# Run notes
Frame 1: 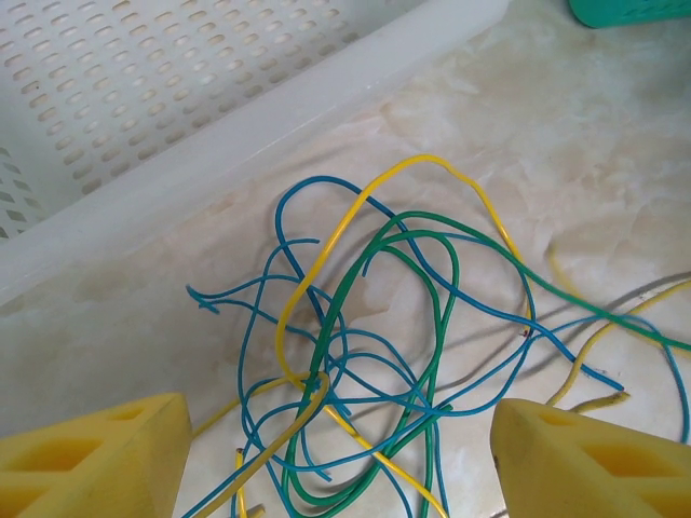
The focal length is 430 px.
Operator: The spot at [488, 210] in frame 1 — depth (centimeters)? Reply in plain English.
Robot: Somewhere near 22 centimetres.
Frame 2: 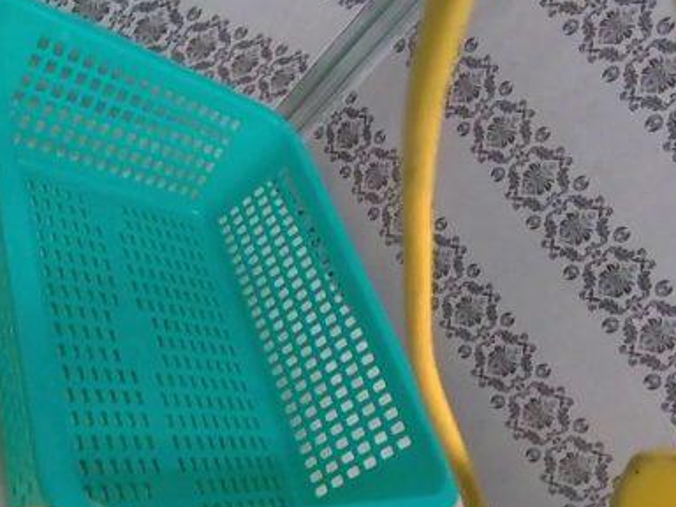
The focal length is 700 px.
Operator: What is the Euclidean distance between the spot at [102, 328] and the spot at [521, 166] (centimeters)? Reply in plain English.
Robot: It's about 41 centimetres.
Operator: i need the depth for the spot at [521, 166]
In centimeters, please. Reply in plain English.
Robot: About 66 centimetres from the camera.
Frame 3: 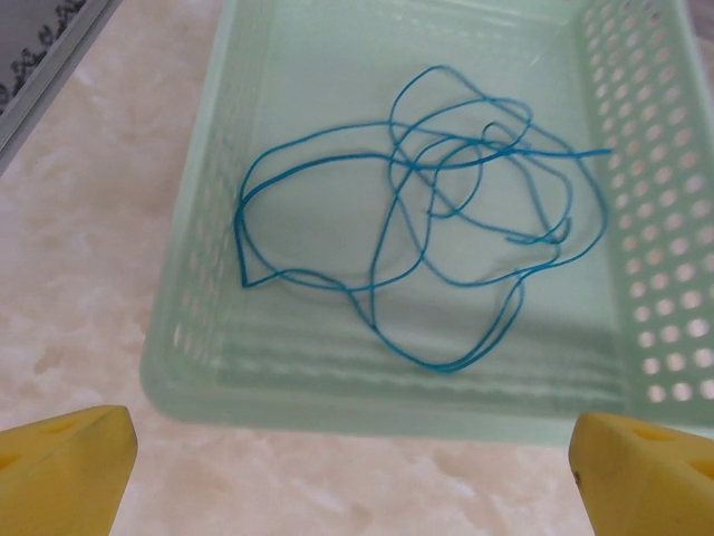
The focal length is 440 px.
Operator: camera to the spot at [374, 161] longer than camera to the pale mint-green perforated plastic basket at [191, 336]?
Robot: yes
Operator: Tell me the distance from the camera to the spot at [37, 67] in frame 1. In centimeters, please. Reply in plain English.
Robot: Approximately 22 centimetres.
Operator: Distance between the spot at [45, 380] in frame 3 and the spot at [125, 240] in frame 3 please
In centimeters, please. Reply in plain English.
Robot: Around 8 centimetres.
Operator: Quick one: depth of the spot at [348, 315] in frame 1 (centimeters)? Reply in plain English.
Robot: Roughly 21 centimetres from the viewpoint.
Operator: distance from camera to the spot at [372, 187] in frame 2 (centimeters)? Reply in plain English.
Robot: Roughly 76 centimetres from the viewpoint.
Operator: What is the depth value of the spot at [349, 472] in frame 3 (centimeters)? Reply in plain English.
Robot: About 22 centimetres.
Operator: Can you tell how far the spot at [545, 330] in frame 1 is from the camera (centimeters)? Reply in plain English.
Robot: Roughly 21 centimetres.
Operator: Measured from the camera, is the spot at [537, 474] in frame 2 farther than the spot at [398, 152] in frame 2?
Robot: no
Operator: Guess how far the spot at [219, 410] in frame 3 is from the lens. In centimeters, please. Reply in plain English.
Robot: Its depth is about 14 centimetres.
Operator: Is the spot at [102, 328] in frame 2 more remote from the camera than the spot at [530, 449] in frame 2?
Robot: no
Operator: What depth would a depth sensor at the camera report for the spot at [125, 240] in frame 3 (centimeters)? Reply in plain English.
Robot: About 24 centimetres.
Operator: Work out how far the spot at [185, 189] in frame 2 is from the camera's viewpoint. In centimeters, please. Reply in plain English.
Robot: Looks like 57 centimetres.
